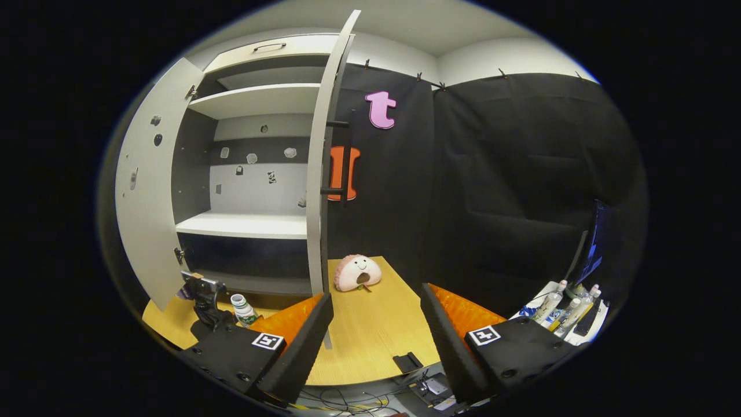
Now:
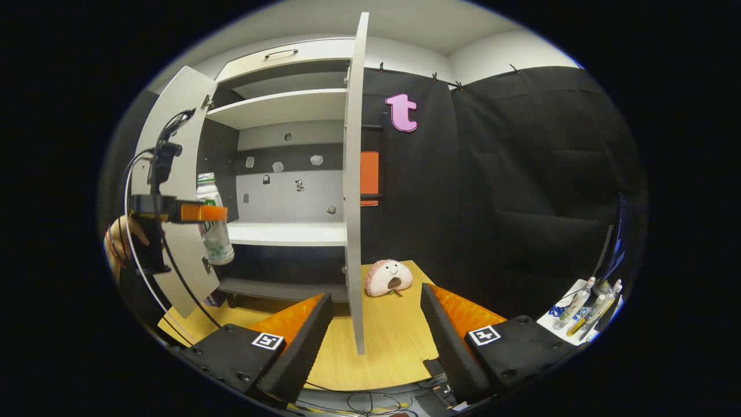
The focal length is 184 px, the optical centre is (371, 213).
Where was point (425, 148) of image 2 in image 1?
[400, 146]
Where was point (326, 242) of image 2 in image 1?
[293, 235]
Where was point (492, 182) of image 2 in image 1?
[465, 183]
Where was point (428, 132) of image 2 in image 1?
[404, 130]
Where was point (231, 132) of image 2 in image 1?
[209, 122]
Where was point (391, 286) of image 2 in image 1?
[360, 281]
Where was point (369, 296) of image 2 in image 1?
[338, 291]
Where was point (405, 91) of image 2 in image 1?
[387, 89]
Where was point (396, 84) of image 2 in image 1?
[380, 82]
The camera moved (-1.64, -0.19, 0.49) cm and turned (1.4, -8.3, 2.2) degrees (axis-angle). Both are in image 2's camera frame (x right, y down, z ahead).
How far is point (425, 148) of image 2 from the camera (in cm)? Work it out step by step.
Match in image 1: (400, 146)
Lens distortion: too large to triangulate
Estimated depth ~ 101.3 cm
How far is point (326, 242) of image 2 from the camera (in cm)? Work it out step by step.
Match in image 1: (293, 235)
Lens distortion: small
Corrected for the turn = (293, 235) rotated by (-1.4, 8.3, -2.2) degrees = (324, 241)
Shift in x = 324 - 326 = -2 px, too small to triangulate
Estimated depth ~ 47.9 cm
